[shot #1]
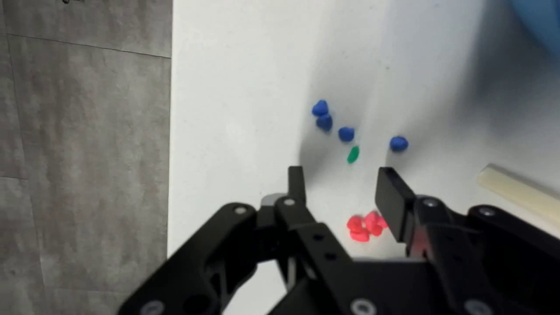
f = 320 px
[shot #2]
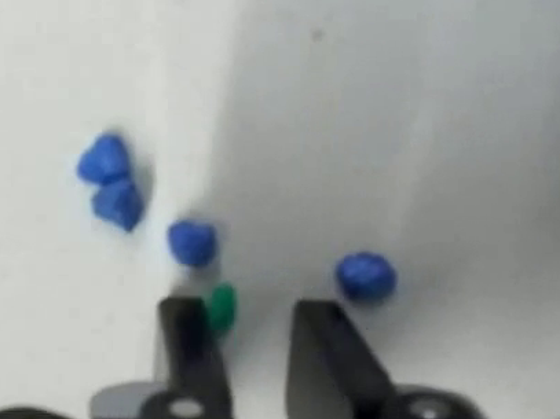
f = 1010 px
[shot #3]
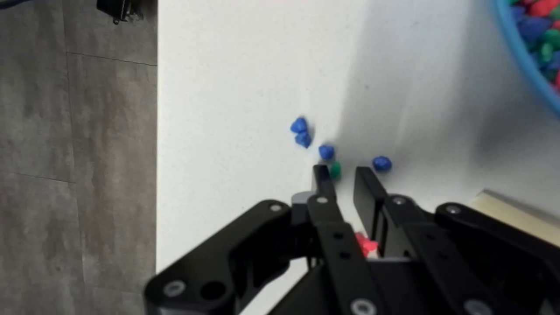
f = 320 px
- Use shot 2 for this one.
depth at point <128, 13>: 16 cm
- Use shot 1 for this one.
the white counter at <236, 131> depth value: 17 cm
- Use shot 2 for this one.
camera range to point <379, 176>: 17 cm
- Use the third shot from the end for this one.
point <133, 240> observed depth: 119 cm
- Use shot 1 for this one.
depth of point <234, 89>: 16 cm
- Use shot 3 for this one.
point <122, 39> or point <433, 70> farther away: point <122, 39>
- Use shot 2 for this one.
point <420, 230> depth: 18 cm
